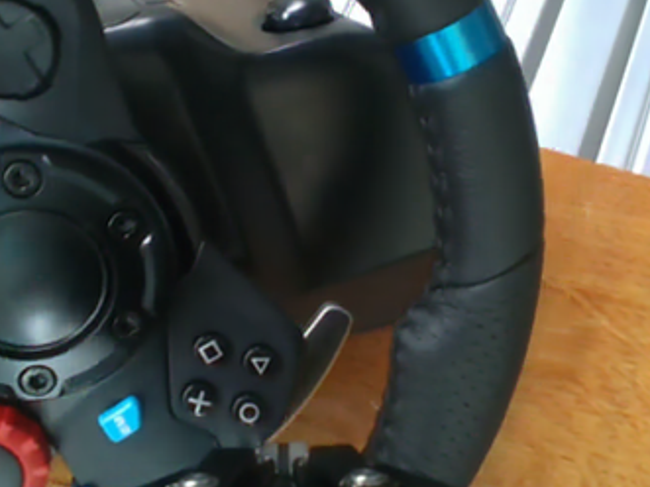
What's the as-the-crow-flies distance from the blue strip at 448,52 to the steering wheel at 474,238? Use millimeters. 50 millimeters
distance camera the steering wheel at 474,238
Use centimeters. 22.5 centimeters
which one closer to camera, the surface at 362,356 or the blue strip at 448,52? the blue strip at 448,52
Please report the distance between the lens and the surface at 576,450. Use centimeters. 37.1 centimeters
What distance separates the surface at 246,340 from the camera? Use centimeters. 24.0 centimeters
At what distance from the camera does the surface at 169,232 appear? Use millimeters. 230 millimeters
